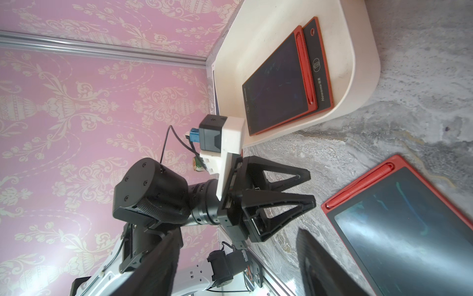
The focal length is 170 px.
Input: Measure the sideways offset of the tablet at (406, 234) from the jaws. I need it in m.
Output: 0.202 to the right
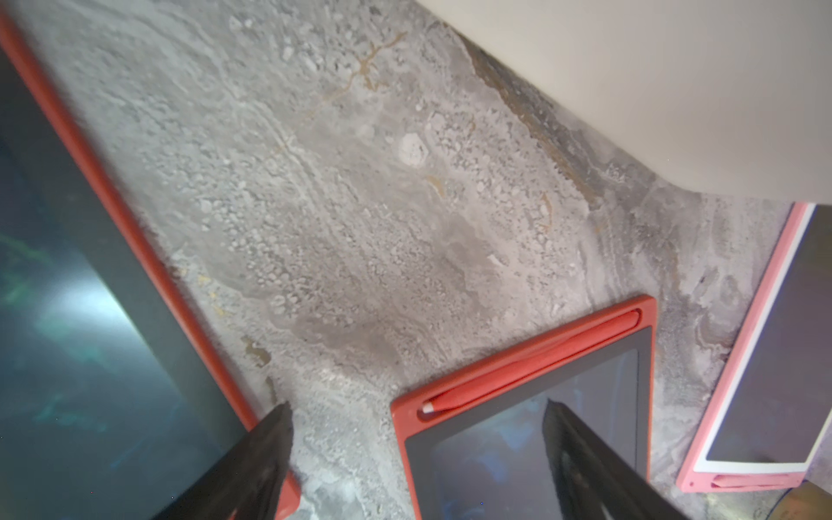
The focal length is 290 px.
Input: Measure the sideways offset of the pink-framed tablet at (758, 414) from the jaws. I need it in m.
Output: 0.248 to the right
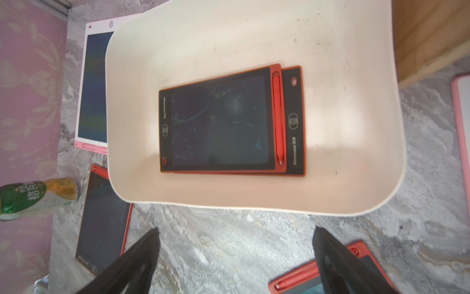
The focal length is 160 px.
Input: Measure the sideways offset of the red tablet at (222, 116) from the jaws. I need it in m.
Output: 0.022 to the left
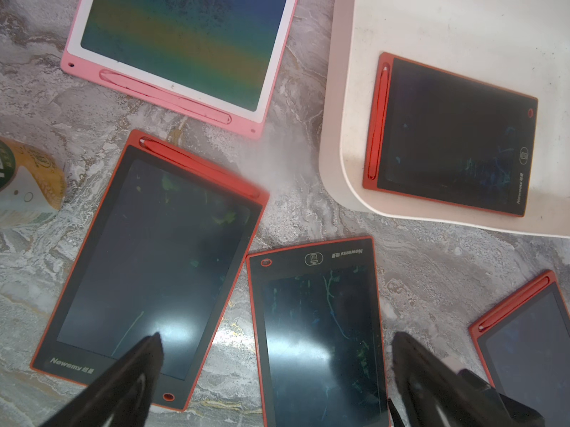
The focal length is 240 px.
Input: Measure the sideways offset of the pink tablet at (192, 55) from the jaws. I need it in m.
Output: 0.082 to the left
